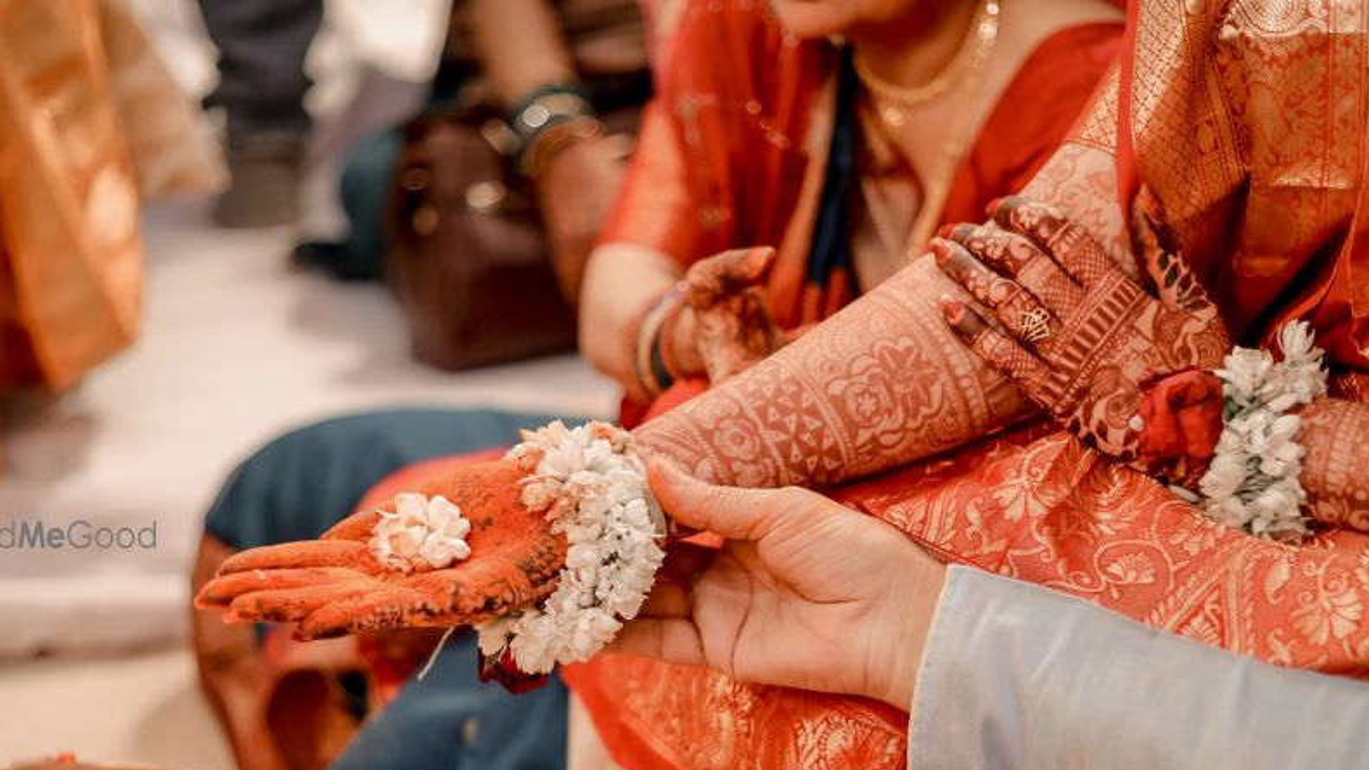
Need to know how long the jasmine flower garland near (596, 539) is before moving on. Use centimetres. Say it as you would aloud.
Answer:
eleven centimetres
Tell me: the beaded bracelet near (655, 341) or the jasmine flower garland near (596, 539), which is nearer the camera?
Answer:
the jasmine flower garland
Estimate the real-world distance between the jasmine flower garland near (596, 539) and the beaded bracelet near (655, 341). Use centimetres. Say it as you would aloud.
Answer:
twenty-nine centimetres
